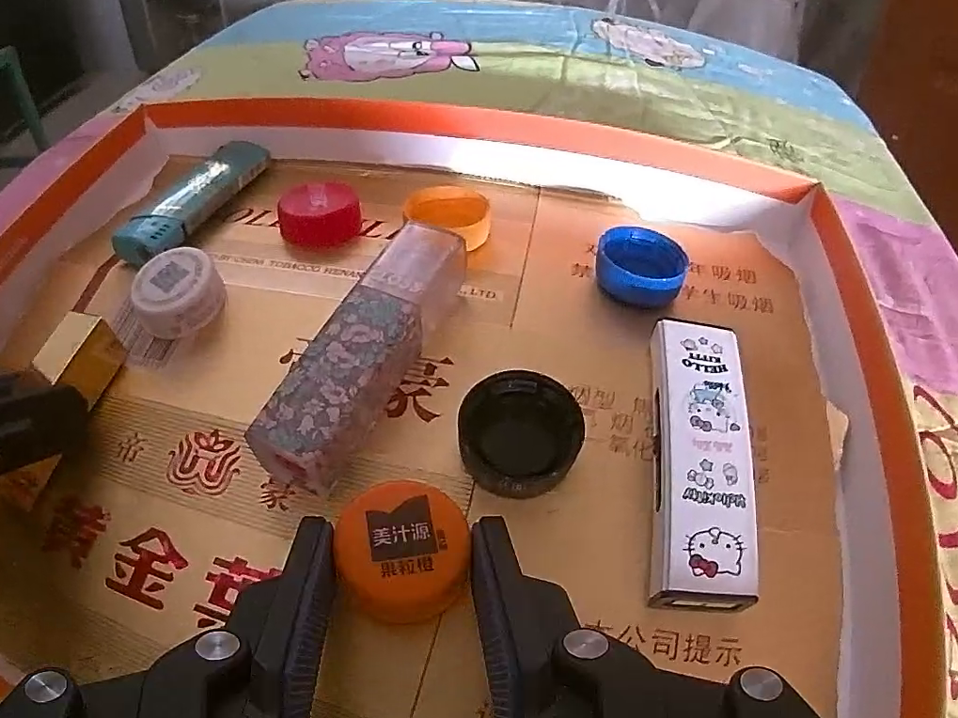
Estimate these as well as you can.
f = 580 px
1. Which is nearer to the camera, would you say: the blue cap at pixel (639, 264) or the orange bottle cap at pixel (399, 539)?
orange bottle cap
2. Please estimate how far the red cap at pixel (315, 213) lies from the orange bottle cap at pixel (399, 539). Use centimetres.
12.2
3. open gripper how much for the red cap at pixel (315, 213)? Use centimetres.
2.9
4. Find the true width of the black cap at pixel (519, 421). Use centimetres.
3.0
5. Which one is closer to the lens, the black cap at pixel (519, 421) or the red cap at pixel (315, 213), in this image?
black cap
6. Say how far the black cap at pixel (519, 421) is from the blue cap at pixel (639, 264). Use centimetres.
8.1
